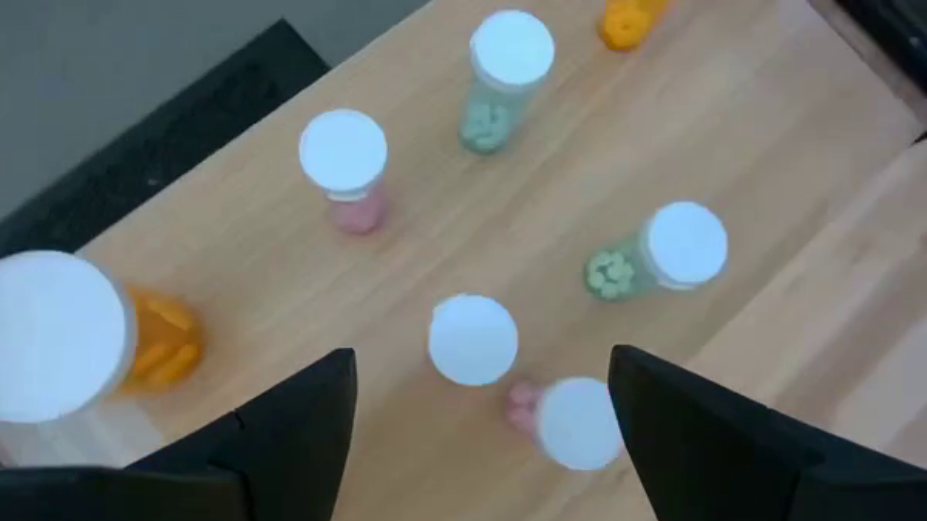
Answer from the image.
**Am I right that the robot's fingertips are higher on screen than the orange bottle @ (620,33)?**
no

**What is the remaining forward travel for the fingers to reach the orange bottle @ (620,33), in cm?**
15.1 cm

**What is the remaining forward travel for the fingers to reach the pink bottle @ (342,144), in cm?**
5.6 cm

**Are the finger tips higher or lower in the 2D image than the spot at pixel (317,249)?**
lower

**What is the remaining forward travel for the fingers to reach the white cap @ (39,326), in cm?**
2.0 cm

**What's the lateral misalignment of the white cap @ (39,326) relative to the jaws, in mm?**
113 mm to the left

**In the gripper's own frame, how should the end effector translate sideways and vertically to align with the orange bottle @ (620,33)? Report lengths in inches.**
2.8 in to the right, then 3.3 in up

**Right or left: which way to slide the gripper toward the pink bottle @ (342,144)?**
left

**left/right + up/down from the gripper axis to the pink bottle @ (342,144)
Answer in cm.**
3.9 cm to the left, then 4.3 cm up

